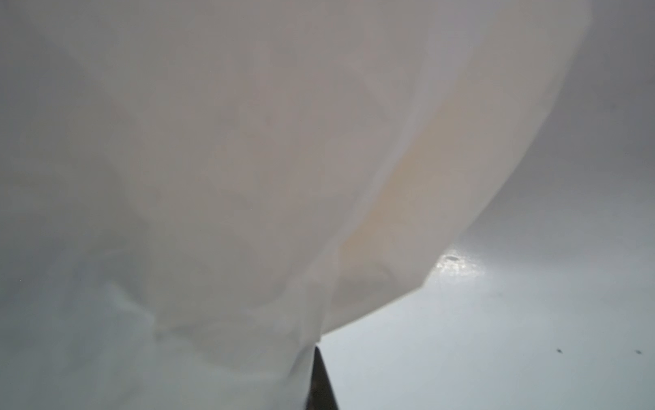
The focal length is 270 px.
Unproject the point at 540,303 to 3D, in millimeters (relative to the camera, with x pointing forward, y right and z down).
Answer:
(139, 99, 44)

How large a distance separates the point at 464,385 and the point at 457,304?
4.6 centimetres

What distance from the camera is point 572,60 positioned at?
115mm

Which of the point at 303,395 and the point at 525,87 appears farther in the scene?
the point at 525,87

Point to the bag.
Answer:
(174, 165)

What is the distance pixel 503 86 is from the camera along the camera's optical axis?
0.404ft

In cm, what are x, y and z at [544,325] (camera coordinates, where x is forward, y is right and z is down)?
(14.1, 10.2, 5.4)

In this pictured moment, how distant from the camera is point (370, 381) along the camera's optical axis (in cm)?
16.8

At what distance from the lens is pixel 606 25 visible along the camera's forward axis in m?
0.11

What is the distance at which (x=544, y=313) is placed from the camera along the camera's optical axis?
5.48 inches

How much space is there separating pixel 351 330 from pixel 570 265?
108mm

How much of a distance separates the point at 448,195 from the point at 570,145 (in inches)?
1.89

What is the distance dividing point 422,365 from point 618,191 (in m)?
0.12

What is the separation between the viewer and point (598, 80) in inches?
4.56

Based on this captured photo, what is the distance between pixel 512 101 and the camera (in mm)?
123

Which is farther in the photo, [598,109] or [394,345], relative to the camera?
[394,345]

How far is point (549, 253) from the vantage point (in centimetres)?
13.3

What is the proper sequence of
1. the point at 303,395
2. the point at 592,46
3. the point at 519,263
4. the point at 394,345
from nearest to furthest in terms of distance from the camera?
the point at 303,395
the point at 592,46
the point at 519,263
the point at 394,345
